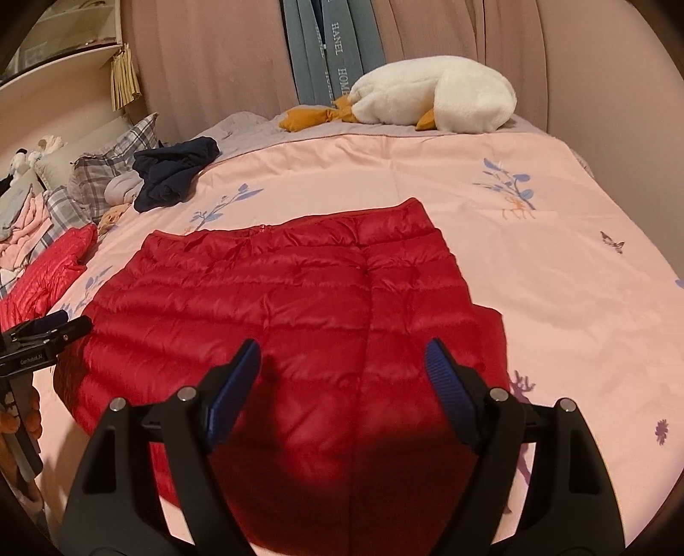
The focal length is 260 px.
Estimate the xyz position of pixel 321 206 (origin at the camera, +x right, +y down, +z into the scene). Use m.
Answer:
(-0.035, -0.109, 0.428)

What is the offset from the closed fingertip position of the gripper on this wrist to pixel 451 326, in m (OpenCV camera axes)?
(0.061, -0.006, 0.011)

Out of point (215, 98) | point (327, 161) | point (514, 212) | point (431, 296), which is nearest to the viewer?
point (431, 296)

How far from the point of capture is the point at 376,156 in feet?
1.78

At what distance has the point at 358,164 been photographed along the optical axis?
0.55 meters

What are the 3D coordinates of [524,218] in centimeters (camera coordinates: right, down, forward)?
(26.5, -7.8, 31.1)

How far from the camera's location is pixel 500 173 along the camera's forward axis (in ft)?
1.50

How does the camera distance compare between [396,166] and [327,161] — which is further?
[327,161]

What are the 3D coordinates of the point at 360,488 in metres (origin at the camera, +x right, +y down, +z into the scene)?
(0.008, 0.095, 0.087)

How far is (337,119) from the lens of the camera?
0.77 metres

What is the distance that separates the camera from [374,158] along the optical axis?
53.8 cm

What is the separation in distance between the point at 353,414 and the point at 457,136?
2.000 ft

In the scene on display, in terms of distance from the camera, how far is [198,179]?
2.126 ft

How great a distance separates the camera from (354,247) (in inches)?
8.37

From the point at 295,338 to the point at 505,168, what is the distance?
57.0 cm

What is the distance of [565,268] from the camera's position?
0.745 feet

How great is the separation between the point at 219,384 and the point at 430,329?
0.367ft

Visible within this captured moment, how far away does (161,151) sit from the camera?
0.61 metres

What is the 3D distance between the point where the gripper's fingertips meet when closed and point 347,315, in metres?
0.02

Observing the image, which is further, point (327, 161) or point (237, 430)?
point (327, 161)

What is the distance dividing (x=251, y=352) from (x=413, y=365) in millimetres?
79

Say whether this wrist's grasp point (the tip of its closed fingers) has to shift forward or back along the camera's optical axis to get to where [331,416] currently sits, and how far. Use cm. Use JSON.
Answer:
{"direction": "back", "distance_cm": 1.9}

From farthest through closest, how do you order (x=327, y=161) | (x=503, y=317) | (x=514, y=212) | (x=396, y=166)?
(x=327, y=161)
(x=396, y=166)
(x=514, y=212)
(x=503, y=317)

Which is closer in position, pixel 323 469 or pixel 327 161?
pixel 323 469

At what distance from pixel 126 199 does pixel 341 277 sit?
3.278 ft

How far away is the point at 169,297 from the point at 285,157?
1.682 ft

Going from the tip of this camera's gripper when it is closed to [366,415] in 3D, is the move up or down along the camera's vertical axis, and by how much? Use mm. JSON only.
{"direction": "down", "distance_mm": 30}
